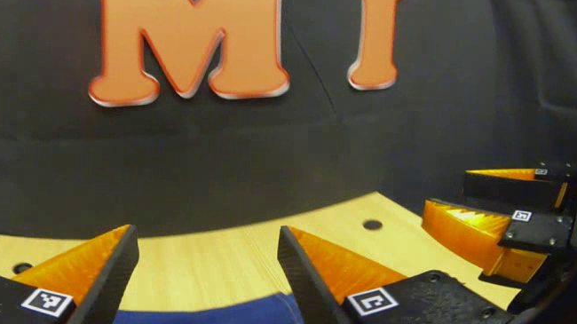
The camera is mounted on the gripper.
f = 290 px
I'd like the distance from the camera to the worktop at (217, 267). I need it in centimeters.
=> About 59.8 centimeters.
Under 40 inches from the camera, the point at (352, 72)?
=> Yes.
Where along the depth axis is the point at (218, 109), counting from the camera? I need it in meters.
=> About 0.558 meters.
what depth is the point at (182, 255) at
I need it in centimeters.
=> About 62.0 centimeters.
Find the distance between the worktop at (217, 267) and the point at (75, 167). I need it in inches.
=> About 16.0 inches.
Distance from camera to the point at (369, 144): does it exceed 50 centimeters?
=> Yes.
